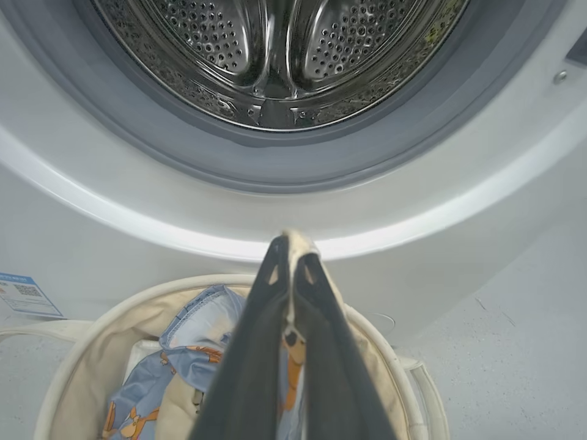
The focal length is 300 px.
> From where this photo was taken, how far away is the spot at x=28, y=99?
I'd estimate 19.9 cm.
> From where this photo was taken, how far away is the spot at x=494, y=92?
I'd estimate 19.2 cm.
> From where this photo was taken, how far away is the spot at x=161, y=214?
I'd estimate 28.9 cm.
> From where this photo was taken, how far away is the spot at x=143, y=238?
I'd estimate 28.8 cm.
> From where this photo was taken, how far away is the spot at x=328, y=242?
I'd estimate 31.7 cm.
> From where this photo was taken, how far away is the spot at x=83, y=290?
I'd estimate 37.6 cm.
